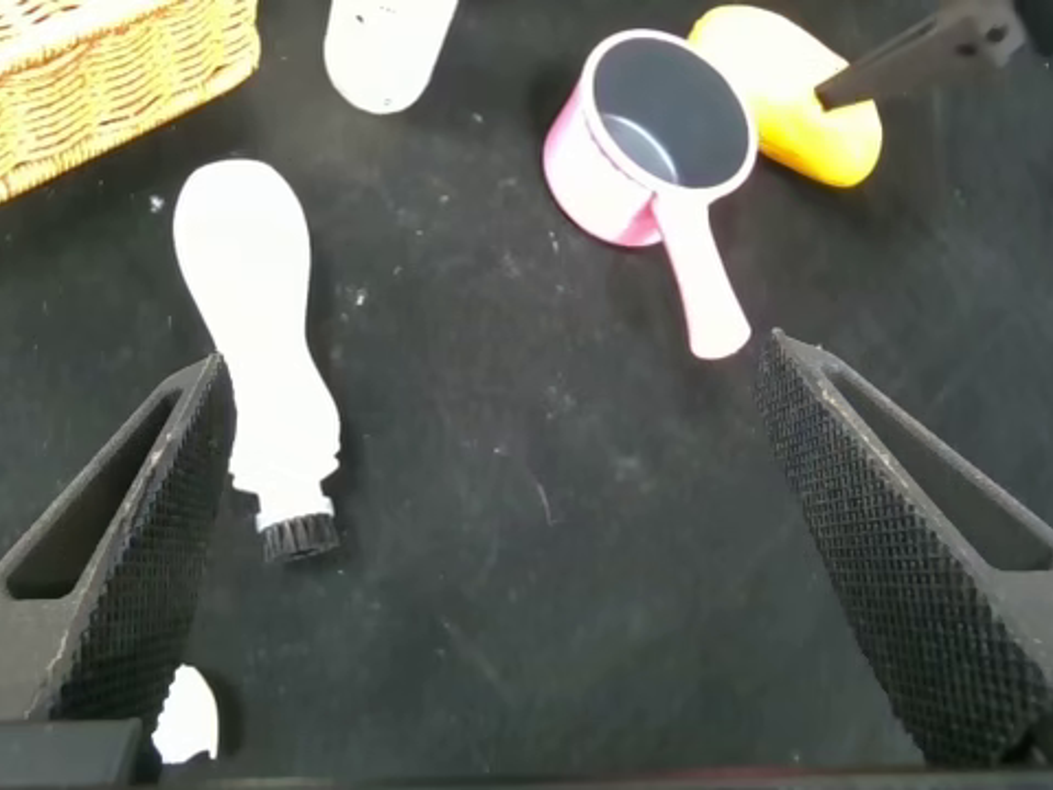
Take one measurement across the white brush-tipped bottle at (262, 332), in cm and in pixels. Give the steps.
Actual size: about 14.7 cm
Endpoints: (224, 161), (311, 553)
Size in pixels = sqrt((311 - 224)^2 + (553 - 161)^2) = 402 px
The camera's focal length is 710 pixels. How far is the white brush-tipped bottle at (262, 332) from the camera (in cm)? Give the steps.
Distance from the camera = focal length * actual size / size in pixels = 710 * 14.7 / 402 = 26.0 cm
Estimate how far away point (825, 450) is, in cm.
10.2
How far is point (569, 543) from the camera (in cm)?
28.8
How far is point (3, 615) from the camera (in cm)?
7.0
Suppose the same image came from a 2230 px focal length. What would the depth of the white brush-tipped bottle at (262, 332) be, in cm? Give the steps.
Distance from the camera = focal length * actual size / size in pixels = 2230 * 14.7 / 402 = 81.5 cm
